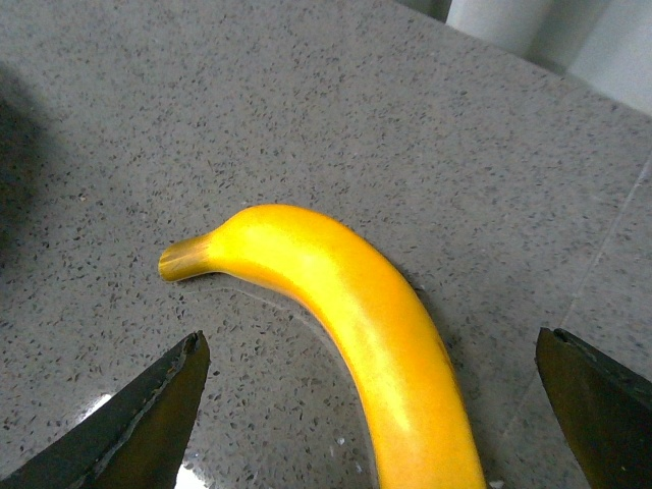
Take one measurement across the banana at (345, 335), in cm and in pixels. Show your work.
True span ≈ 13.1 cm
Edges: (226, 221), (480, 466)
Span in pixels = √((480 - 226)² + (466 - 221)²) = 353 px
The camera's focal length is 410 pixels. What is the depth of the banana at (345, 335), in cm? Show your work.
Depth = focal length · true span / span in pixels = 410 · 13.1 / 353 = 15.2 cm
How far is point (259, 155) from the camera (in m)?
0.221
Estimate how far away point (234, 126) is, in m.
0.231
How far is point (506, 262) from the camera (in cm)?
18.8
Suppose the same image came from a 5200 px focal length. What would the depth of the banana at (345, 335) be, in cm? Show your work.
Depth = focal length · true span / span in pixels = 5200 · 13.1 / 353 = 193.0 cm
